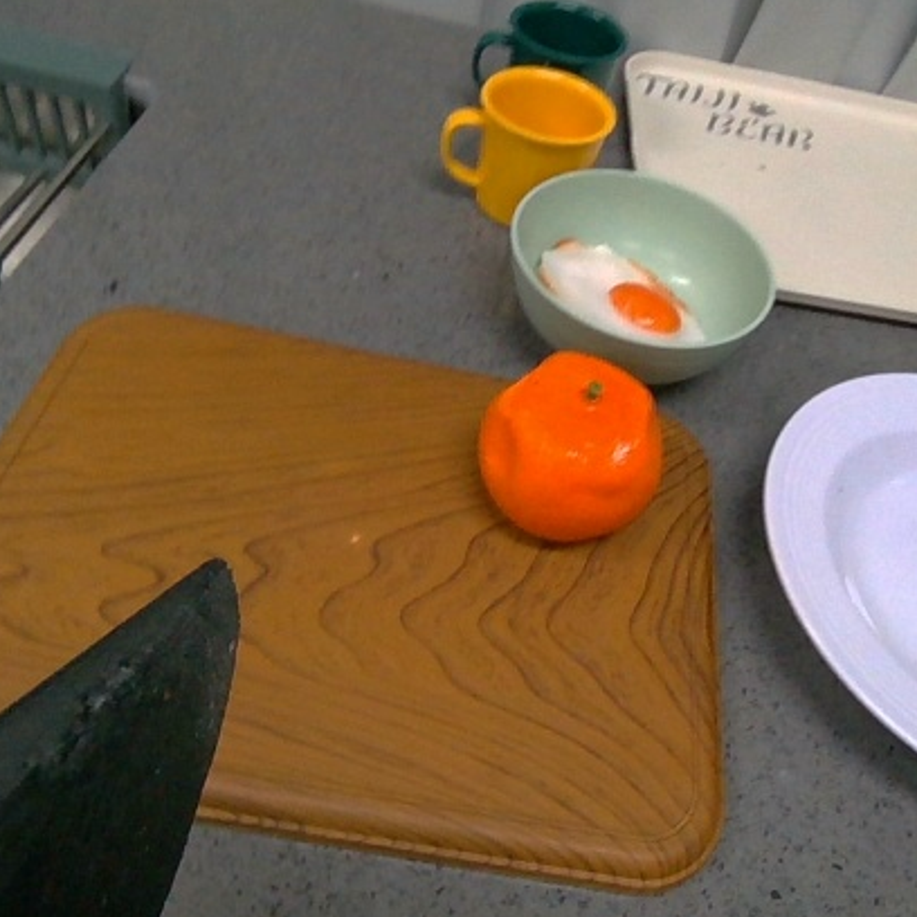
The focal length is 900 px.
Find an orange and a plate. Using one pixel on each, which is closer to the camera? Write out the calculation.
Orange: pixel (572, 437), depth: about 33.5 cm
Plate: pixel (911, 486), depth: about 43.4 cm
Depths: 33.5 < 43.4
Closer: orange
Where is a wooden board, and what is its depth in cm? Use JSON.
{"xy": [466, 691], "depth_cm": 32.0}
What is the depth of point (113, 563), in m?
0.329
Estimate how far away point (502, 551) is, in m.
0.362
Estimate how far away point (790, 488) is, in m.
0.388
